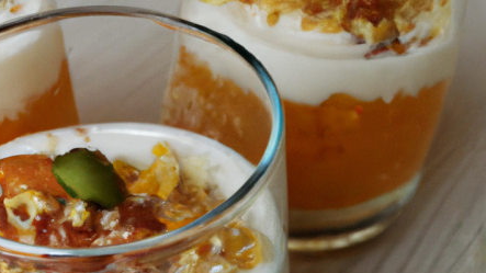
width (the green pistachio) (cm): 1
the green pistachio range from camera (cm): 23
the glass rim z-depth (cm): 19
